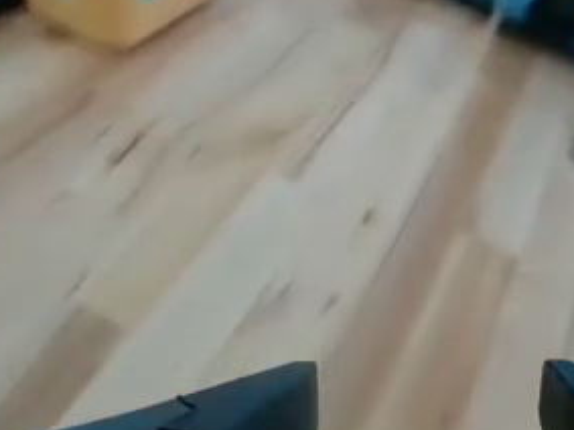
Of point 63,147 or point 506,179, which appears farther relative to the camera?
point 506,179

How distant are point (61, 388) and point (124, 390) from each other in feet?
0.093

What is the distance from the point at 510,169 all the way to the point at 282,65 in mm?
194

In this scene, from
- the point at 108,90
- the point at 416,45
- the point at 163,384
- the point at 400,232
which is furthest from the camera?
the point at 416,45

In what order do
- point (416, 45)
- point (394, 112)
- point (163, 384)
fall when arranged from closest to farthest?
point (163, 384) → point (394, 112) → point (416, 45)

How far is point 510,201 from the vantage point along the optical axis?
18.29 inches

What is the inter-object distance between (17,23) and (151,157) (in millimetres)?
160

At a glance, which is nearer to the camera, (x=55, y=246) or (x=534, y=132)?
(x=55, y=246)

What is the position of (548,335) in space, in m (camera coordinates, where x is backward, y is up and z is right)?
(-0.384, -0.074, 0.161)

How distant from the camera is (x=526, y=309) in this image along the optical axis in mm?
396

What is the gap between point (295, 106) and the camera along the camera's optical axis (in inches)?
19.57

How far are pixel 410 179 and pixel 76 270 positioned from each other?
0.228 m

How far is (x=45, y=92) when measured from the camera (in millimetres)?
462

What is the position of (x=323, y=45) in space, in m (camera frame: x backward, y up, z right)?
(-0.559, 0.139, 0.032)

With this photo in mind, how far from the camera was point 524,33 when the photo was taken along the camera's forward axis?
0.629 m

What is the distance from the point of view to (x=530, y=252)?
432 millimetres

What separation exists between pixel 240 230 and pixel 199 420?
1.092 feet

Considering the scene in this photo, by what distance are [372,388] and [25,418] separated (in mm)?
168

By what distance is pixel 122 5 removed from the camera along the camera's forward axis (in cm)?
47.6

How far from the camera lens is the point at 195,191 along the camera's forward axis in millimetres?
422

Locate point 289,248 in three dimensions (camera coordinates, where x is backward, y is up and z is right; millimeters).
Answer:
(-401, -21, 2)

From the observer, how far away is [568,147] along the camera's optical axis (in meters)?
0.522

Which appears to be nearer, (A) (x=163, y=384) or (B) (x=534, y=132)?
(A) (x=163, y=384)
